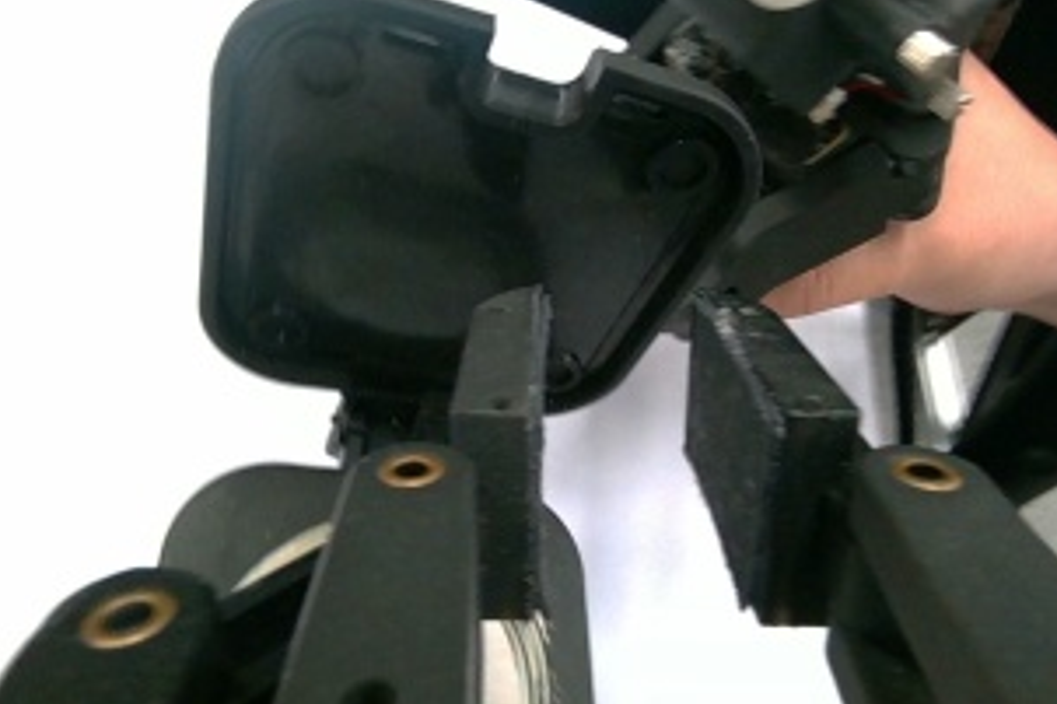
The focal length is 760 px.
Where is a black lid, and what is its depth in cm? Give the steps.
Pixel: (432, 180)
Edge pixels: (210, 152), (696, 273)
Apparent size = sqrt((696 - 210)^2 + (273 - 152)^2) = 501 px
Physical size ≈ 7.0 cm
Distance from the camera = focal length * physical size / apparent size = 760 * 7.0 / 501 = 10.6 cm
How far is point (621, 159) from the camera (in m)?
0.105
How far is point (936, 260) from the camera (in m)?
0.184
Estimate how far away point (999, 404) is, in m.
0.447
